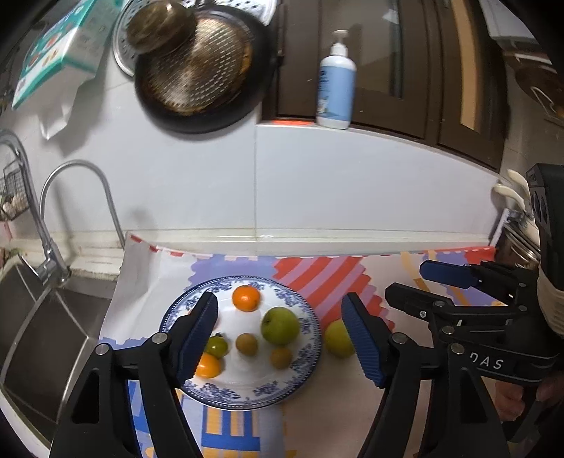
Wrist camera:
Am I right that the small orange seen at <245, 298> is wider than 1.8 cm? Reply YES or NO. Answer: YES.
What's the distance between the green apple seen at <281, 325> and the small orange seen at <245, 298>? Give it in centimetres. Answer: 7.0 cm.
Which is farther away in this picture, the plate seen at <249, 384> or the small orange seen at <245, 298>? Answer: The small orange.
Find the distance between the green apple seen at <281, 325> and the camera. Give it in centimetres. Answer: 23.9 cm.
